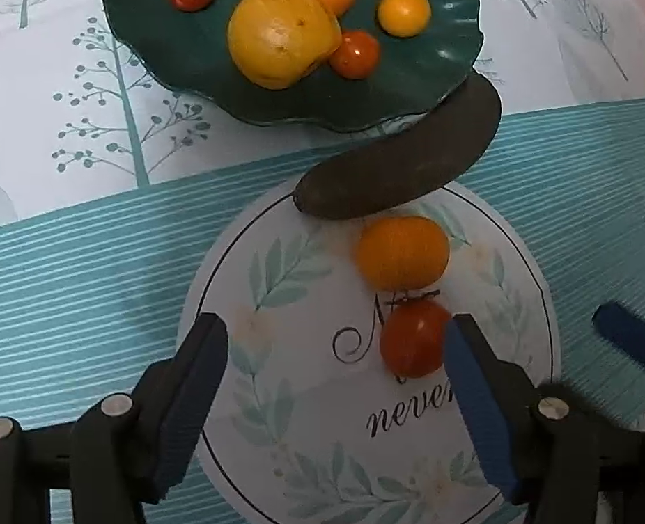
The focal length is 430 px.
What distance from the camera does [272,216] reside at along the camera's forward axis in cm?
20.1

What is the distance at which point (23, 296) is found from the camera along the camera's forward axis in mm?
164

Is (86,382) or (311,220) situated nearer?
(86,382)

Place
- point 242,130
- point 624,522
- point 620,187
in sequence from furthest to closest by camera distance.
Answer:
point 620,187
point 242,130
point 624,522

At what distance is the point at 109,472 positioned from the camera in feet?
0.201

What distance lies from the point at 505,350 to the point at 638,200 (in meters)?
0.184

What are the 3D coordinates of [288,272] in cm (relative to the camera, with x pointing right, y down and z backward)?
(-1.6, 0.5, -19.6)

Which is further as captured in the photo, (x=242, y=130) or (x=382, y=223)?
(x=242, y=130)

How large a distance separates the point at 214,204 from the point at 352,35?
0.114 meters

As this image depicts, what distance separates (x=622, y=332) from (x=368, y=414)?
122 mm

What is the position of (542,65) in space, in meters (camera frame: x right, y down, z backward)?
(0.171, -0.148, -0.274)

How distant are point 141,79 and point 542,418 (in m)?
0.229

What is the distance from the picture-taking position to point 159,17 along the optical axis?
0.647 ft

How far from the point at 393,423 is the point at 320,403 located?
3.7cm

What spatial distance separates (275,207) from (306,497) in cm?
13.8

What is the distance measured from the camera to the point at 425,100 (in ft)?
0.689

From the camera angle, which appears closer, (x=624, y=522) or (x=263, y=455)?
(x=624, y=522)

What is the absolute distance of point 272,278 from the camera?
0.194 meters

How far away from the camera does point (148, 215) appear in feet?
0.614

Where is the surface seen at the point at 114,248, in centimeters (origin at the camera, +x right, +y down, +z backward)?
(-9.5, -0.4, -18.0)

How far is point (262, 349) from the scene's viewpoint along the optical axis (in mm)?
186

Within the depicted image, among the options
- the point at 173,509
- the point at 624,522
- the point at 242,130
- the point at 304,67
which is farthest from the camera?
the point at 242,130

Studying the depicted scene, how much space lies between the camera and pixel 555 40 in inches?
11.36
